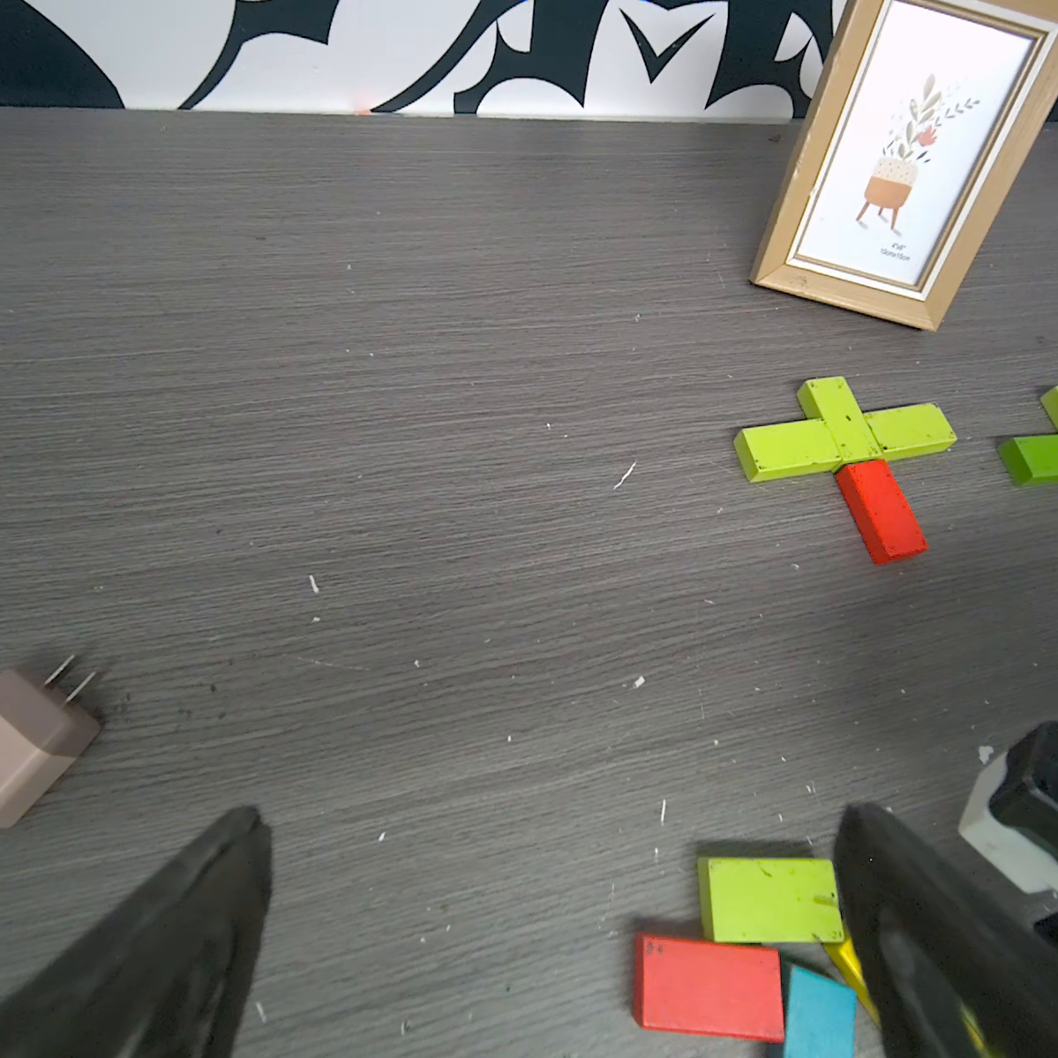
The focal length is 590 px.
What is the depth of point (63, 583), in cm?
29.6
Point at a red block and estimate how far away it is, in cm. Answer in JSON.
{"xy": [707, 990], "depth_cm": 24.5}
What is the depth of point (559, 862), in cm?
27.1
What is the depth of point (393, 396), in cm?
36.8
